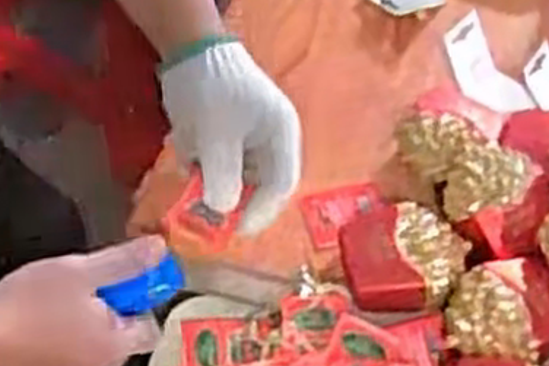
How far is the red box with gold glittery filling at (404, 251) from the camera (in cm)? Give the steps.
Endpoints: (339, 251), (468, 251)
True size: about 8.6 cm
Size in pixels = 468 - 339 = 129 px
Focal length: about 1080 px
Depth = focal length * true size / size in pixels = 1080 * 8.6 / 129 = 72.0 cm
